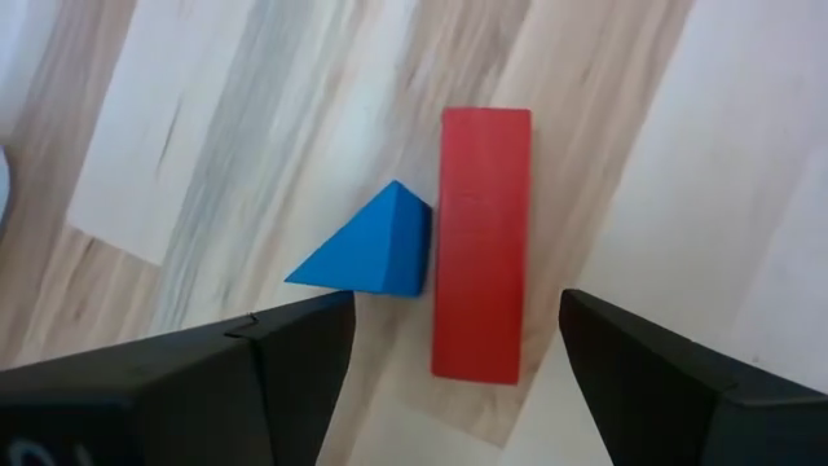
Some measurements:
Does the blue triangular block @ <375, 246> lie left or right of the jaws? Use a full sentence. To bring the tool in line with the blue triangular block @ <375, 246>, nudge it left.
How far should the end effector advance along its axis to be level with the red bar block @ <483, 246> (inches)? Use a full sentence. For the fingertips to be even with the red bar block @ <483, 246>, the arm must advance 0.5 in.
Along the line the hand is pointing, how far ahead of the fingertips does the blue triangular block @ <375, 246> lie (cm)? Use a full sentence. In the pointing direction, the distance still to close between the jaws and the blue triangular block @ <375, 246> is 0.6 cm.
